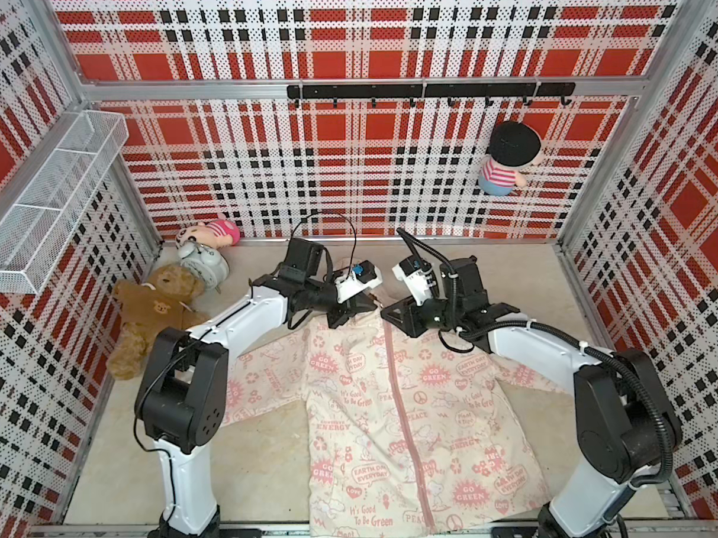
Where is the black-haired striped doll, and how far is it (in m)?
(513, 145), 0.942 m
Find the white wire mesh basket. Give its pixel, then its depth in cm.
(19, 254), 69.7 cm
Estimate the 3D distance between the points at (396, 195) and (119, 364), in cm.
78.9
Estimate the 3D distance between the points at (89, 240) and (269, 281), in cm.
52.8
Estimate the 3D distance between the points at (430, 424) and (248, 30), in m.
0.864
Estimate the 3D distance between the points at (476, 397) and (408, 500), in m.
0.253
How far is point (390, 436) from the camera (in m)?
0.881
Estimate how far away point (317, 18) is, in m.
0.825
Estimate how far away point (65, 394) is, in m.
0.884
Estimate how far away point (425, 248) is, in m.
0.713
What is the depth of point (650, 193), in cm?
94.0
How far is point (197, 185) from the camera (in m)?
1.134
